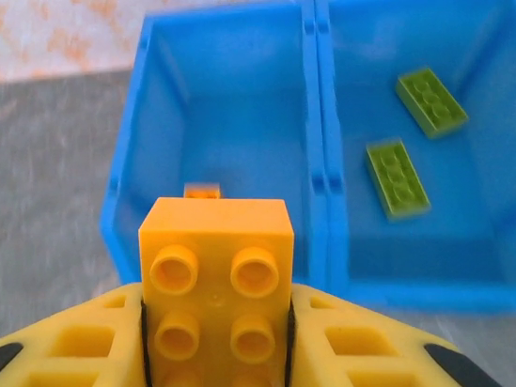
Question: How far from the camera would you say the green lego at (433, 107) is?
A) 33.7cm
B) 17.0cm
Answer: A

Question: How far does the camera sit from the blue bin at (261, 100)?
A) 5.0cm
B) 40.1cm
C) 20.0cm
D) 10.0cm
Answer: B

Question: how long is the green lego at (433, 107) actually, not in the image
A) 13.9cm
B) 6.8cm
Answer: B

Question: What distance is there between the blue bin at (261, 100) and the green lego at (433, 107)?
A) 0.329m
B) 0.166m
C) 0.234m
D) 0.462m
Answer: B

